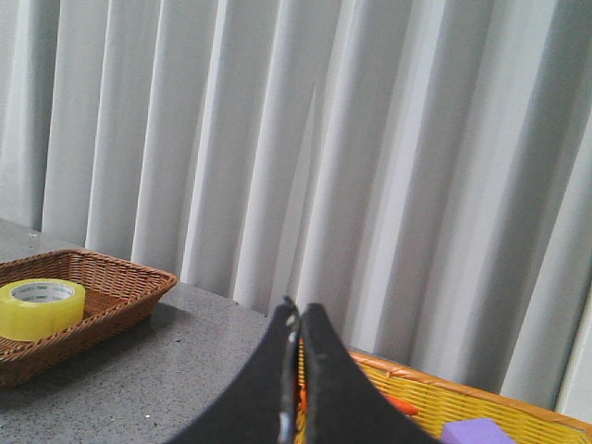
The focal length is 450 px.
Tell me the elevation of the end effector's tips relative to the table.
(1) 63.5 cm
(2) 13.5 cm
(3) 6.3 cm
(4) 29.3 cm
4

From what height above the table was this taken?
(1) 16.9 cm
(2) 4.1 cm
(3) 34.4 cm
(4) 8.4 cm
3

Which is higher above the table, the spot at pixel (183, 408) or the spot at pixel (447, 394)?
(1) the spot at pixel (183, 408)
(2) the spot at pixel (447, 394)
2

